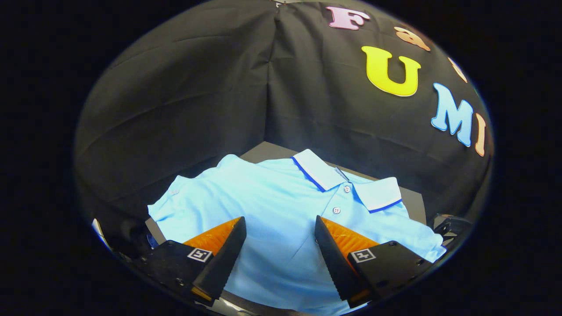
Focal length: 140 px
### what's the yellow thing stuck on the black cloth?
it's a yellow letter u.

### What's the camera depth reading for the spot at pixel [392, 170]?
approximately 648 millimeters

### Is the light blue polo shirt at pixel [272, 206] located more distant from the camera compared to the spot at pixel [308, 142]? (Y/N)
N

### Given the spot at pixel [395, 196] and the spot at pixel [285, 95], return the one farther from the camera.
the spot at pixel [285, 95]

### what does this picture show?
a gripper with two black and orange fingers is held over a piece of clothing laid out flat, with colorful letters on a dark cloth behind it.

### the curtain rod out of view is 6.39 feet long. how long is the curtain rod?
6.39 feet

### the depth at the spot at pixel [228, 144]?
approximately 669 millimeters

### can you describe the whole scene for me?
a light blue polo shirt with a white collar is spread out on a dark surface, and two gripper fingers reach in from the bottom. behind it hangs a black cloth with colorful letters on the right side. the view is wide and rounded, with black around the edges.

